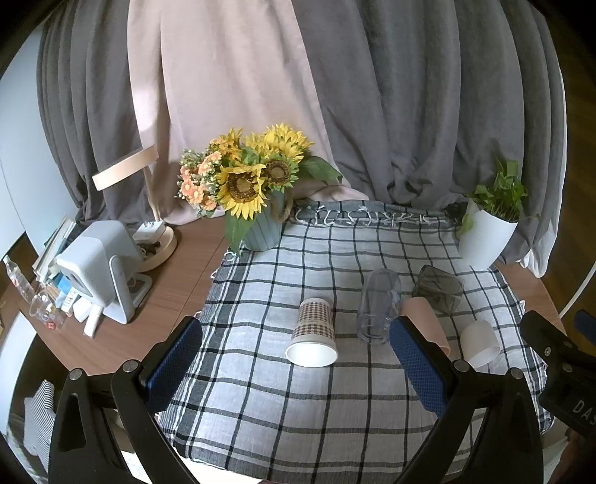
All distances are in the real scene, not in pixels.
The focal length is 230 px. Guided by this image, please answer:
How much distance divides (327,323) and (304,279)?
0.155 m

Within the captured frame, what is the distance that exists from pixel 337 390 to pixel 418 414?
0.132 meters

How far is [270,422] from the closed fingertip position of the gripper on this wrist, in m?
0.239

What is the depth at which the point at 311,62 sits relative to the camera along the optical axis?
414mm

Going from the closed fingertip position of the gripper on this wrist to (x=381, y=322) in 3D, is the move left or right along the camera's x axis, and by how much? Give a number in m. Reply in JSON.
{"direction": "right", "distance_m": 0.125}

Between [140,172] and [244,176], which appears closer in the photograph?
[244,176]

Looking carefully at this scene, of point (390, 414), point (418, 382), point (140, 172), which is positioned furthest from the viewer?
point (140, 172)

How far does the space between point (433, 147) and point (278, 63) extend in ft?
1.282

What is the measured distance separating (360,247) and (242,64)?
524 millimetres

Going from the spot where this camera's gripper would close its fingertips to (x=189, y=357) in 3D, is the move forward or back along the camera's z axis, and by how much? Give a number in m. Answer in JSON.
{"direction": "back", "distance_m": 0.044}

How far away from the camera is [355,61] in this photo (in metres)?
0.336

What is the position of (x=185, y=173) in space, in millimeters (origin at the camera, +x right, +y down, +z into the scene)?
(-192, -140, 351)

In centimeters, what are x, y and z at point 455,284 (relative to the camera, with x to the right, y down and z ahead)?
(29.8, 5.8, 34.8)

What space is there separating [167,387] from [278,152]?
1.245 ft

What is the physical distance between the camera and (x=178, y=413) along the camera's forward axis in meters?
0.254

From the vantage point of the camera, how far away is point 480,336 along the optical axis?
258 millimetres

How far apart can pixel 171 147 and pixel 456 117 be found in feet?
2.530

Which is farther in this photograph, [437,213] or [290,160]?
[437,213]

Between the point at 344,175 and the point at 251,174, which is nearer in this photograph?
the point at 251,174

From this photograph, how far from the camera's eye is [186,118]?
0.444 metres

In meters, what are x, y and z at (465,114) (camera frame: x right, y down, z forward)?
(0.425, -0.347, 0.376)

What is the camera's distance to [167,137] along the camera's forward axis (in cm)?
54.5

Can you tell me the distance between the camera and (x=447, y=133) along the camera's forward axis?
0.370m

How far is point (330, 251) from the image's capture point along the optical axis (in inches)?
20.70

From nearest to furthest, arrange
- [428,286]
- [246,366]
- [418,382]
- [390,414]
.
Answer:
[418,382] → [390,414] → [246,366] → [428,286]

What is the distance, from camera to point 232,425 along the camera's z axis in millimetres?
249

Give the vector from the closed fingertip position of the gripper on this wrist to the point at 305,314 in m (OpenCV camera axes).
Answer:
(0.015, 0.057, 0.204)
